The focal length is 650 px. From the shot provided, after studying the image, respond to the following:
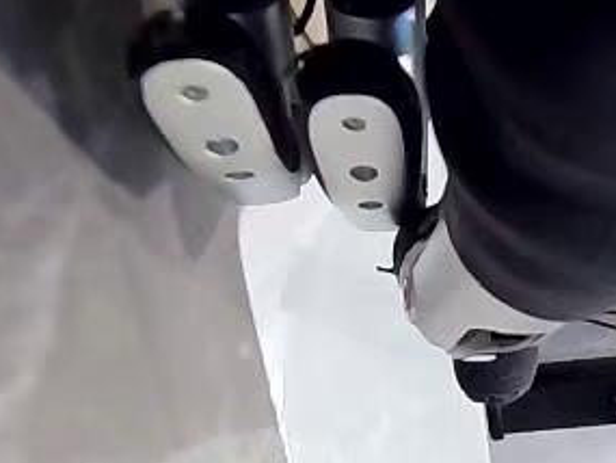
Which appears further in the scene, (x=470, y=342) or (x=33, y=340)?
(x=470, y=342)

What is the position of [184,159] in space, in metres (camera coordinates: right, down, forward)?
(-0.017, -0.011, 0.106)

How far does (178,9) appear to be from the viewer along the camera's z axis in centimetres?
9.5

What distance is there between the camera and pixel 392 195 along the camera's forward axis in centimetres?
11.8

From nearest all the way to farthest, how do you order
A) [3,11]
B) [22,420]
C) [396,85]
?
[22,420]
[3,11]
[396,85]

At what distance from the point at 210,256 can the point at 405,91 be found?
40 mm

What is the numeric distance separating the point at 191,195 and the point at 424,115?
4.3 cm

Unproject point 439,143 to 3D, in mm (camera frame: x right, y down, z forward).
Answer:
(15, -10, 77)

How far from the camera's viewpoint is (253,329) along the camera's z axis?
0.087 m

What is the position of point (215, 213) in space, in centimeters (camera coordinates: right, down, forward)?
(-1.4, -0.3, 11.7)

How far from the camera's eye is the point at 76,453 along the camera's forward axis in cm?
5.1

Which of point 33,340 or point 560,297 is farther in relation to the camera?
point 560,297

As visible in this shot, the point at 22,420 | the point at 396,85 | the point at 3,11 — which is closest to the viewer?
the point at 22,420

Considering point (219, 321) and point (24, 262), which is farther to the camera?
point (219, 321)

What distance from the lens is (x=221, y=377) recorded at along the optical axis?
7.2cm

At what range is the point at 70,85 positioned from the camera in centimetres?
5.7

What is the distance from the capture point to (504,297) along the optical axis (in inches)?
3.65

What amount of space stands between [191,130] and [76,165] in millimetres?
45

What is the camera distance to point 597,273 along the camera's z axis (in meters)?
0.074

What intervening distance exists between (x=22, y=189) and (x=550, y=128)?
42 mm

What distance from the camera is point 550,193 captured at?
0.218ft

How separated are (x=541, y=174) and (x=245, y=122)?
53 millimetres

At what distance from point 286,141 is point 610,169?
62mm
